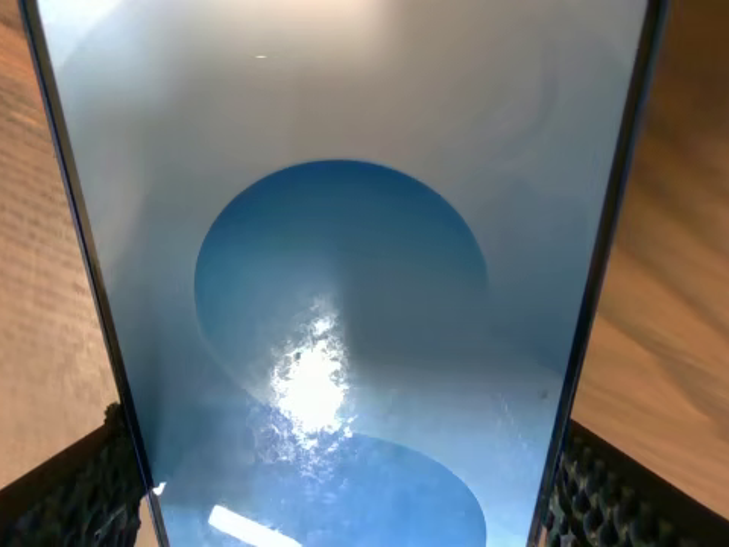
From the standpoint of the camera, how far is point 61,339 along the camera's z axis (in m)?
0.120

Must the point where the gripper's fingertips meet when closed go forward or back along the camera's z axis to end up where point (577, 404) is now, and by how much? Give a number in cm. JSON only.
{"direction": "forward", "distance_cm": 4.3}

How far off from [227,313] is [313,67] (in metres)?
0.037

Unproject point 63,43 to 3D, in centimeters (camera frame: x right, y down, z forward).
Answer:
(-3.8, -2.9, 6.0)

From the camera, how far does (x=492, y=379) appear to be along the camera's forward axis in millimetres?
80

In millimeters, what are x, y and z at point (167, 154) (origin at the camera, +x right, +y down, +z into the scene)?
(-26, -16, 65)

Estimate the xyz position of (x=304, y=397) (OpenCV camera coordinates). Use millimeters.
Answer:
(-10, 20, 80)

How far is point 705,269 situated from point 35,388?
0.566ft

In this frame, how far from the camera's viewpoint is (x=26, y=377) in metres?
0.124

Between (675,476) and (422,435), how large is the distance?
113 millimetres

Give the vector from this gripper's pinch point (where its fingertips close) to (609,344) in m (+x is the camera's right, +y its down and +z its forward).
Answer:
(0.068, -0.015, 0.035)

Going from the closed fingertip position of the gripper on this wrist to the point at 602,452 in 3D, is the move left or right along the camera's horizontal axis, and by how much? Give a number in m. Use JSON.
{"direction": "right", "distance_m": 0.043}

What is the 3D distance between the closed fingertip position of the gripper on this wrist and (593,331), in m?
0.074

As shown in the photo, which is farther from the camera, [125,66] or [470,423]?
[470,423]

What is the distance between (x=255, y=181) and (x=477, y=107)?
1.20 inches

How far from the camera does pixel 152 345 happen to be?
0.077 meters

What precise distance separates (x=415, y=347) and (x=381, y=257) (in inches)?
0.62

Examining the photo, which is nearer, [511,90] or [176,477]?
[511,90]

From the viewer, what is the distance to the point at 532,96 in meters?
0.064

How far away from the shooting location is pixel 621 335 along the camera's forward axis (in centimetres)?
12.9

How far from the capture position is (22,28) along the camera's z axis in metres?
0.092

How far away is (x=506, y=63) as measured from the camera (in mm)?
62

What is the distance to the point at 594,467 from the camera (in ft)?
0.268

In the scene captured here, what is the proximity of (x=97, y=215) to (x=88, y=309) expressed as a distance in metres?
0.059

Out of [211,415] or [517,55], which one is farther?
[211,415]
